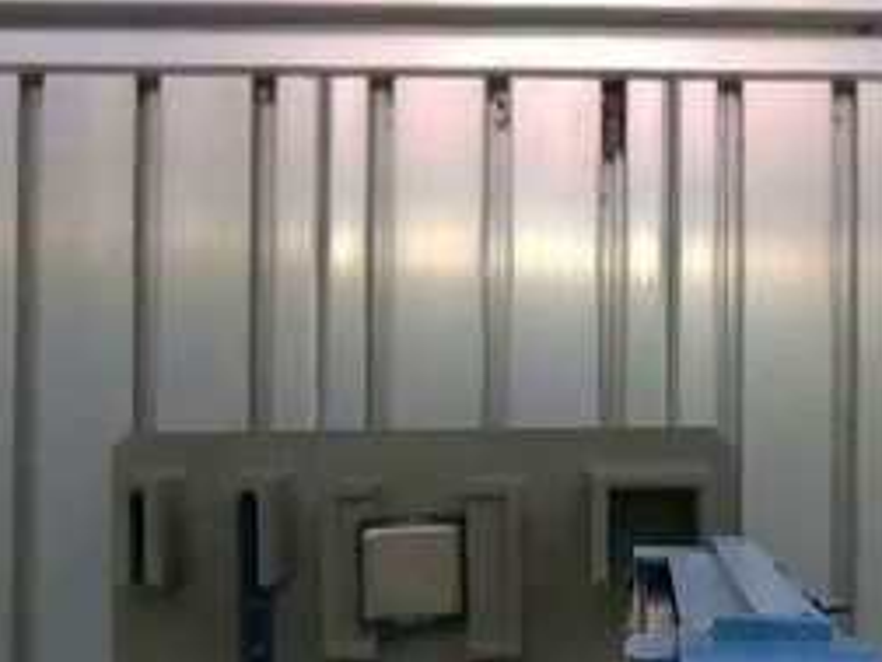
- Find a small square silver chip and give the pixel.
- (418,569)
